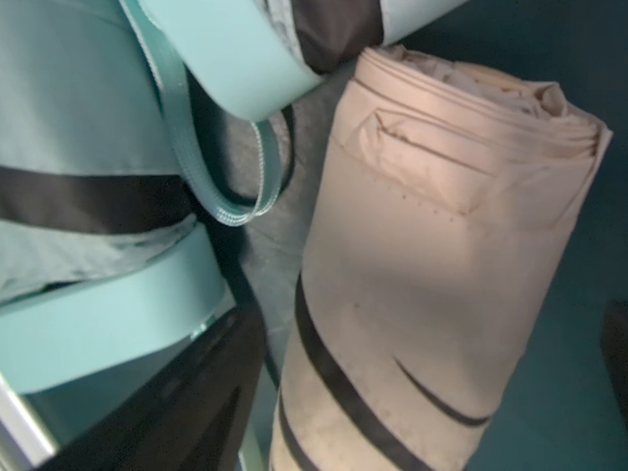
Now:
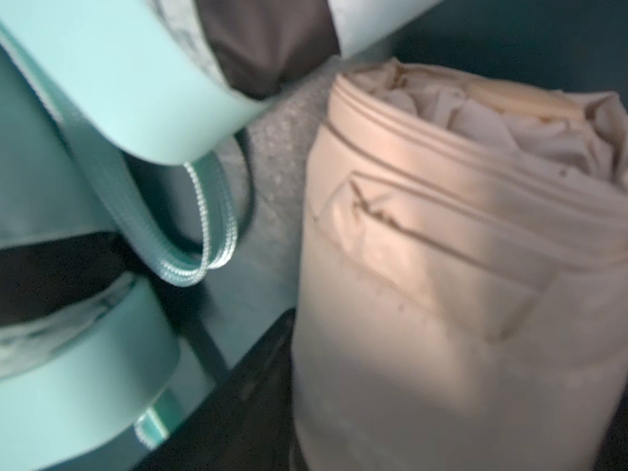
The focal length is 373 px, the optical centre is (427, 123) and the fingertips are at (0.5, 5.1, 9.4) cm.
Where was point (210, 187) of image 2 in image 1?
[267, 145]
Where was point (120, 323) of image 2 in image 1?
[189, 249]
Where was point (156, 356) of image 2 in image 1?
[210, 283]
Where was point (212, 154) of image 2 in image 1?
[265, 123]
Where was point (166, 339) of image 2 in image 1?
[216, 274]
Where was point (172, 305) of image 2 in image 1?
[220, 250]
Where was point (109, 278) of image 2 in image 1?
[183, 214]
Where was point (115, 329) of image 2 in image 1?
[186, 253]
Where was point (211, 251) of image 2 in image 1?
[259, 199]
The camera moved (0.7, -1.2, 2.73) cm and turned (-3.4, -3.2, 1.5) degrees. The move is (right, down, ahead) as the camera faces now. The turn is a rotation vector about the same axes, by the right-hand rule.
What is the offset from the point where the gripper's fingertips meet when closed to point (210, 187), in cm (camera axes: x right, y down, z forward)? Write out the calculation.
Match in image 1: (267, 145)
Lens distortion: small
With the camera's turn undone = (267, 145) rotated by (3.4, 3.2, -1.5) degrees = (292, 126)
Parallax in x = 292 - 210 = 82 px
Pixels from centre = 292 - 427 = -135 px
Depth = (focal length * move right - pixels from centre * move ahead) / parallax = (373 * 0.7 - (-135) * 2.73) / 82 = (261.1 - (-368.55)) / 82 = 629.65 / 82 = 7.7 cm
Right of the camera = (x - centre x) * depth / focal length = (210 - 427) * 7.7 / 373 = -4.5 cm
Down from the camera = (y - centre y) * depth / focal length = (187 - 123) * 7.7 / 373 = 1.3 cm
From the fingertips = (right, down, depth) - fingertips = (-4.5, 1.3, 7.7) - (0.5, 5.1, 9.4) = (-5.0, -3.8, -1.7) cm
Between the fingers? no
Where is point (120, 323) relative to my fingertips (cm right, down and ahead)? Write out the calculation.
Match in image 1: (189, 249)
Lens distortion: small
With the camera's turn undone = (189, 249) rotated by (3.4, 3.2, -1.5) degrees = (224, 227)
Parallax in x = 224 - 120 = 104 px
Pixels from centre = 224 - 427 = -203 px
Depth = (focal length * move right - pixels from centre * move ahead) / parallax = (373 * 0.7 - (-203) * 2.73) / 104 = (261.1 - (-554.19)) / 104 = 815.29 / 104 = 7.8 cm
Right of the camera: about -6.5 cm
Down from the camera: about 3.9 cm
From the fingertips = (right, down, depth) - fingertips = (-6.5, 3.9, 7.8) - (0.5, 5.1, 9.4) = (-7.0, -1.2, -1.6) cm
Between the fingers? no
